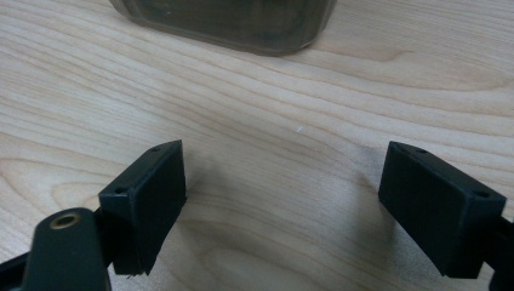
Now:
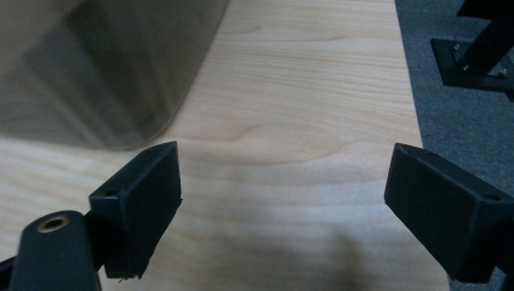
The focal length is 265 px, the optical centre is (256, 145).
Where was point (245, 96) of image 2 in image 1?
[392, 21]
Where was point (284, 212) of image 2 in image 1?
[448, 135]
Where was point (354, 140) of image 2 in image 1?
out of view
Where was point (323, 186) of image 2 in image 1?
[490, 117]
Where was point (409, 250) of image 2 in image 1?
out of view
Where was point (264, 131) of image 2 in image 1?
[418, 57]
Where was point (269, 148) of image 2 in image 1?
[425, 74]
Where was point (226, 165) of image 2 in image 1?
[380, 83]
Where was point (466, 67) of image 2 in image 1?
out of view
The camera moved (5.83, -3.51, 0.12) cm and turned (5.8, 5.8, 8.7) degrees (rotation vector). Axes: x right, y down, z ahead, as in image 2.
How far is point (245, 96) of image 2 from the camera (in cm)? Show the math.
Match in image 1: (392, 21)
Lens distortion: small
With the camera's turn undone = (392, 21) rotated by (-5.8, -5.8, -8.7) degrees = (338, 41)
Parallax in x = 338 - 245 = 93 px
Pixels from centre = 338 - 256 = 82 px
Depth = (focal length * move right - pixels from centre * move ahead) / parallax = (265 * 5.83 - 82 * 0.12) / 93 = (1544.95 - 9.84) / 93 = 1535.11 / 93 = 16.5 cm
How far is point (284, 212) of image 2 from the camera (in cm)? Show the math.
Match in image 1: (448, 135)
Lens distortion: small
With the camera's turn undone = (448, 135) rotated by (-5.8, -5.8, -8.7) degrees = (408, 136)
Parallax in x = 408 - 284 = 124 px
Pixels from centre = 408 - 256 = 152 px
Depth = (focal length * move right - pixels from centre * move ahead) / parallax = (265 * 5.83 - 152 * 0.12) / 124 = (1544.95 - 18.24) / 124 = 1526.71 / 124 = 12.3 cm
